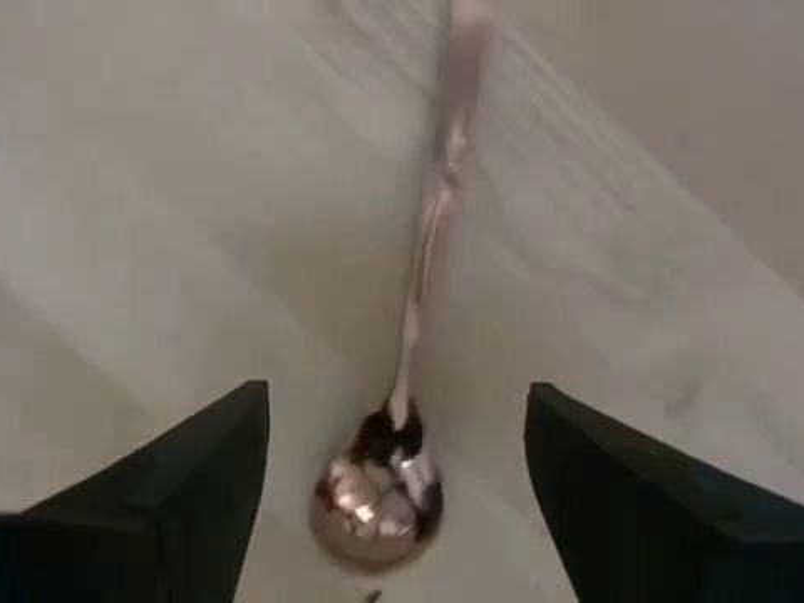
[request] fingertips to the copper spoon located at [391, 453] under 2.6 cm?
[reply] No
